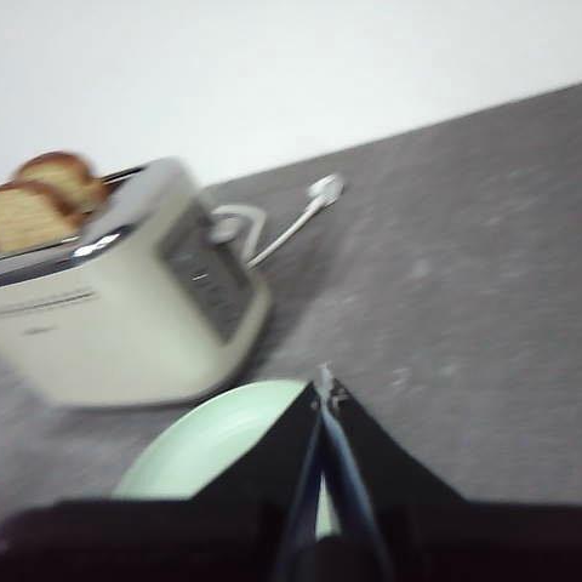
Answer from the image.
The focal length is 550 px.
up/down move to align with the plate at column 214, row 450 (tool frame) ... 19.9 cm down
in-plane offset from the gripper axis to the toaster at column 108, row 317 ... 16.4 cm left / 9.8 cm down
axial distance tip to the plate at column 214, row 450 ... 23.7 cm
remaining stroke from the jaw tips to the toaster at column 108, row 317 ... 26.6 cm
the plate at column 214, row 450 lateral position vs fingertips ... 8.6 cm left
